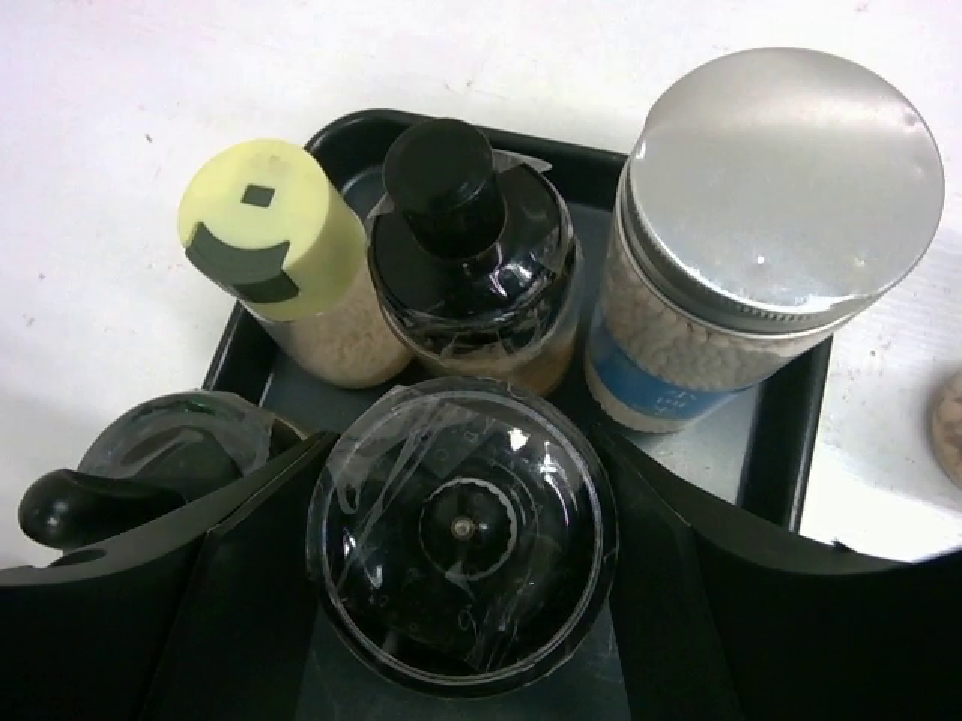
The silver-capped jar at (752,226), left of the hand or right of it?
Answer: right
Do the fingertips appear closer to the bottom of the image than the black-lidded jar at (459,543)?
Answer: no
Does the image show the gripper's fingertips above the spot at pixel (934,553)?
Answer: yes
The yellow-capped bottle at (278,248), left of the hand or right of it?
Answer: left
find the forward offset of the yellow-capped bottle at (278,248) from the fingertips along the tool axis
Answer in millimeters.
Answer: ~50 millimeters
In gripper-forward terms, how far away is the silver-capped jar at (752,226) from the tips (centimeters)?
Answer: ~0.6 centimeters
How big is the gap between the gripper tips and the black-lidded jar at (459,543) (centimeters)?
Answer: ~4.1 centimeters
